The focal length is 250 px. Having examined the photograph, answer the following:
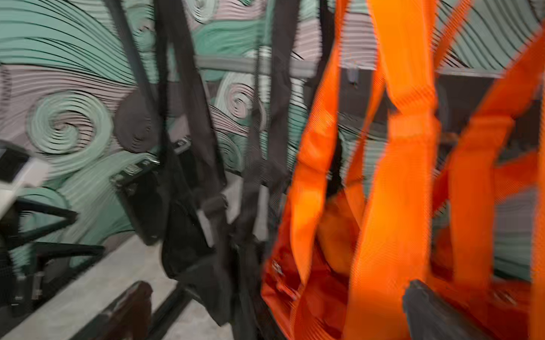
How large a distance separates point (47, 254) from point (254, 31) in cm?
59.2

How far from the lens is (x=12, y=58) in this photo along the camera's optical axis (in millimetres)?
503

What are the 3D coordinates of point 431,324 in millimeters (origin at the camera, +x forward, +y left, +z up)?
(83, -50, -45)

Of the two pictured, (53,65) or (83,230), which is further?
(83,230)

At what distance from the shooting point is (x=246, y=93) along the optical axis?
0.772 metres

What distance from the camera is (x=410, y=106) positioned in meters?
0.150

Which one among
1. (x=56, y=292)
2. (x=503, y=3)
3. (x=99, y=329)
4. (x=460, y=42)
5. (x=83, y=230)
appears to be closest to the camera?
(x=99, y=329)

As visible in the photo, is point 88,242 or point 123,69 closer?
point 123,69

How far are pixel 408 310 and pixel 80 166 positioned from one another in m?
0.793

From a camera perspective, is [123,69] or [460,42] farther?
[123,69]

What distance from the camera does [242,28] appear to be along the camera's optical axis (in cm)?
66.1

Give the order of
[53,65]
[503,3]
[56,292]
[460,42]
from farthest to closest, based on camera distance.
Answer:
[56,292]
[53,65]
[460,42]
[503,3]

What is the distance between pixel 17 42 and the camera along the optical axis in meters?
0.502

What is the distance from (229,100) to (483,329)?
76.3cm

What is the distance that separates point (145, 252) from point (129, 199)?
15.6 cm

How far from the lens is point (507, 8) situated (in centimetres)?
36.9

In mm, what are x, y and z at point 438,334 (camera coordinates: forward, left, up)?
(80, -50, -46)

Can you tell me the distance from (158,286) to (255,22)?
656 millimetres

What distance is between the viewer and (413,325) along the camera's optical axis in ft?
0.306

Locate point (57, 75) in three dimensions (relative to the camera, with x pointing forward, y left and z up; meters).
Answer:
(0.568, 0.496, 0.205)

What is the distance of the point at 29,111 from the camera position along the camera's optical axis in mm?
549

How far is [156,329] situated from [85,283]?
260 mm

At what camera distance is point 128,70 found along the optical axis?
0.688 metres
